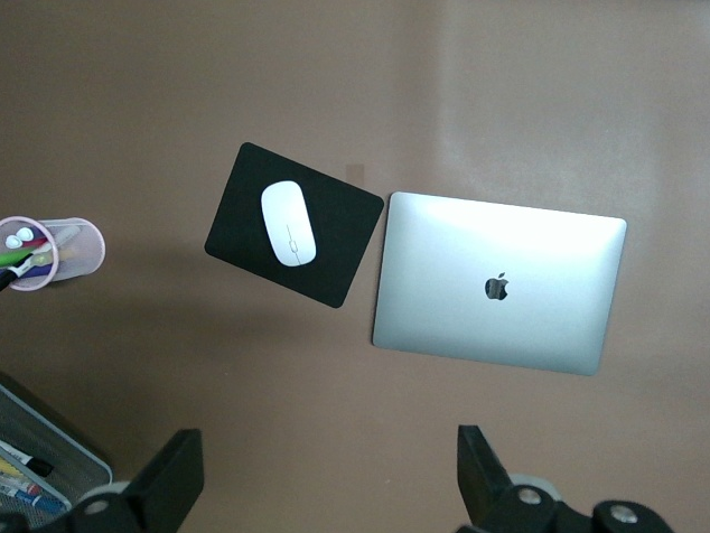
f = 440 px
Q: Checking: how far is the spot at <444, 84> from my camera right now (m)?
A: 0.550 metres.
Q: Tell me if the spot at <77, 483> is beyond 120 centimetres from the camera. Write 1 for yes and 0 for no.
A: 0
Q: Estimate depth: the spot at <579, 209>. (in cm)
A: 55.4 centimetres.
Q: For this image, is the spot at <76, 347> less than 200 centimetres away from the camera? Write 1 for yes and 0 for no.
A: 1
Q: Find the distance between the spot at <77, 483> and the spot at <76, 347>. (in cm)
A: 19.4 centimetres.
